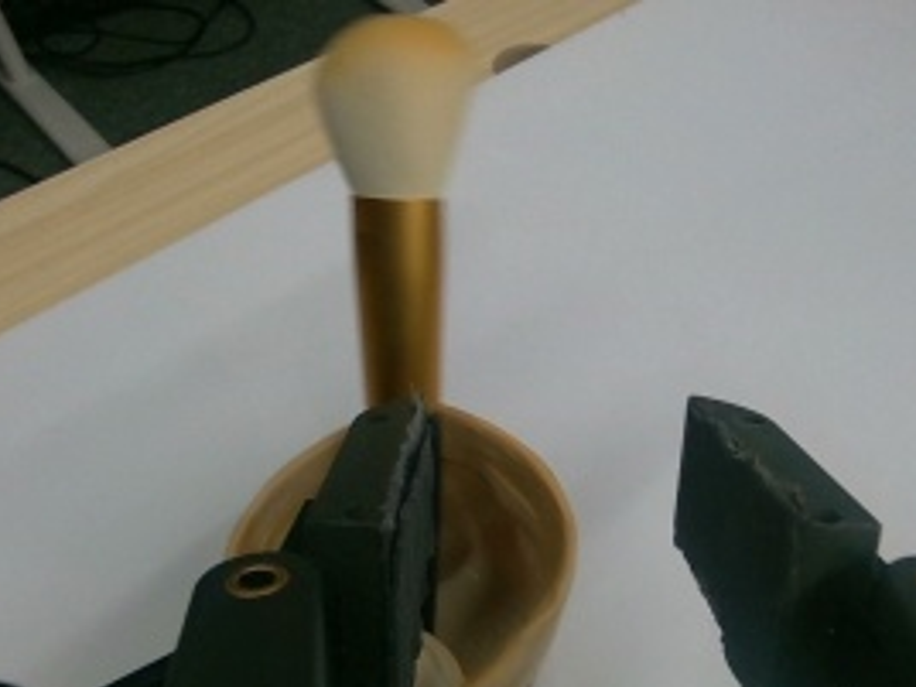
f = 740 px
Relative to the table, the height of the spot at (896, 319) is 0.0cm.
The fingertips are 13.2cm off the table.
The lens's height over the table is 23.1cm.
